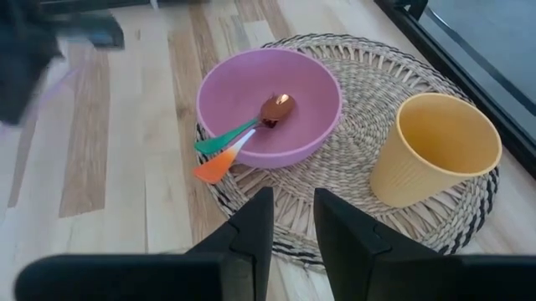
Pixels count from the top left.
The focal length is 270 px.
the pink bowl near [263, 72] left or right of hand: Left.
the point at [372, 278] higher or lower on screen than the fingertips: Lower.
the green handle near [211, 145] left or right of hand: Left.
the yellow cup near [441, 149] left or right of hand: Right.
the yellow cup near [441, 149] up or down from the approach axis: Down.
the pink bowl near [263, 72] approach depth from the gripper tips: 0.252 m.
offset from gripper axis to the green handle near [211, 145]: 0.062 m left, 0.025 m down.
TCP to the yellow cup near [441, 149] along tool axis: 0.148 m.
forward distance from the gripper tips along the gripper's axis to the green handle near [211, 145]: 0.131 m.
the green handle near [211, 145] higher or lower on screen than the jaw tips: Higher.
